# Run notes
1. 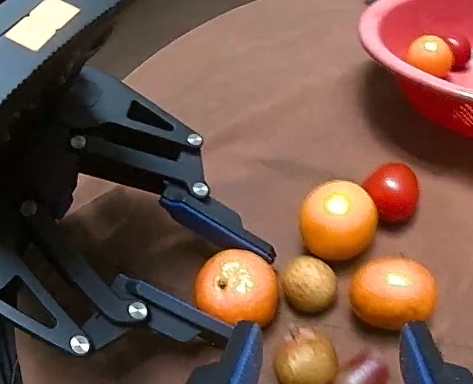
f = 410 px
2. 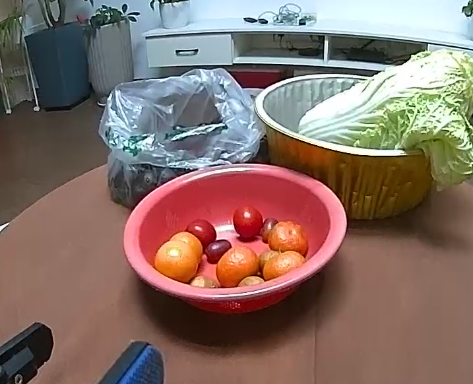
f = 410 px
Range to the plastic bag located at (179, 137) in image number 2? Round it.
approx. 43cm
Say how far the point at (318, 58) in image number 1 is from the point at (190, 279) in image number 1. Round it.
approx. 23cm
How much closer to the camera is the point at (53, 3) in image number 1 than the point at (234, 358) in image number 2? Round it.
19cm
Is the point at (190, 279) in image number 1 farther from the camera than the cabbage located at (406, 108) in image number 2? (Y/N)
N
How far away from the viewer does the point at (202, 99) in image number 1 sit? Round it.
approx. 34cm
